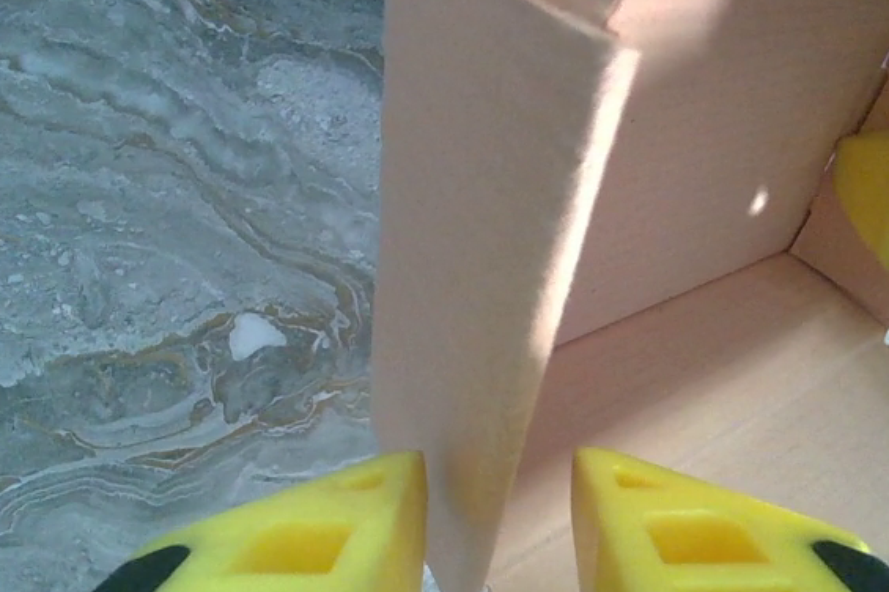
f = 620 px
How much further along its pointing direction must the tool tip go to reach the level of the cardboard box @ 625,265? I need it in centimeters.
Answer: 7.0 cm
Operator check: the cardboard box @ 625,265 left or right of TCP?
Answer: Right
